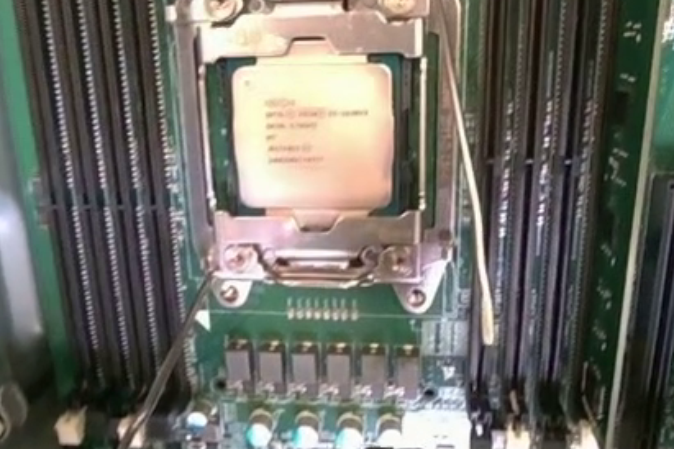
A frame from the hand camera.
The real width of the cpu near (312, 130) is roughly 1.7 inches.
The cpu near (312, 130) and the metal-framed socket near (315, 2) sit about 1.3 inches from each other.
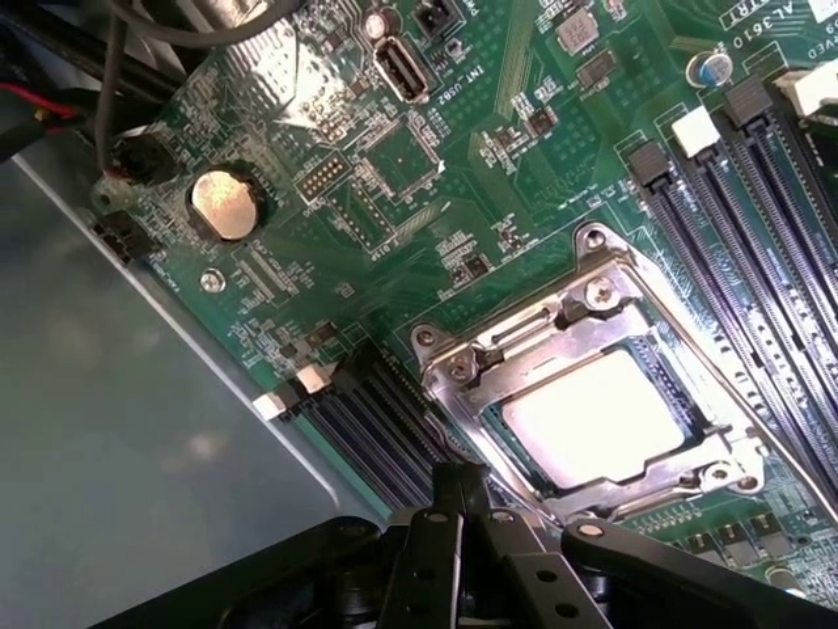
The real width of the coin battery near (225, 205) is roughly 0.8 inches.
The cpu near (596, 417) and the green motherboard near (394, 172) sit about 3.6 inches from each other.
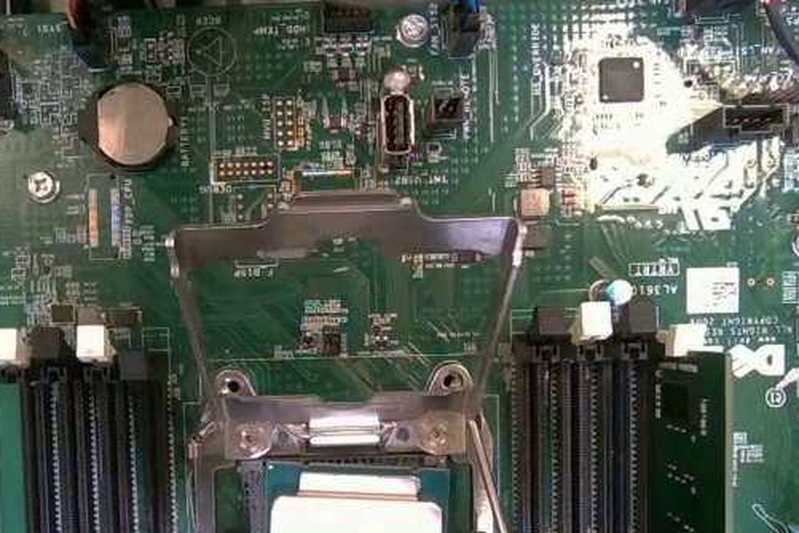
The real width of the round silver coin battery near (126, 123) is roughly 0.9 inches.
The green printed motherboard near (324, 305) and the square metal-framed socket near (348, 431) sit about 1.3 inches from each other.
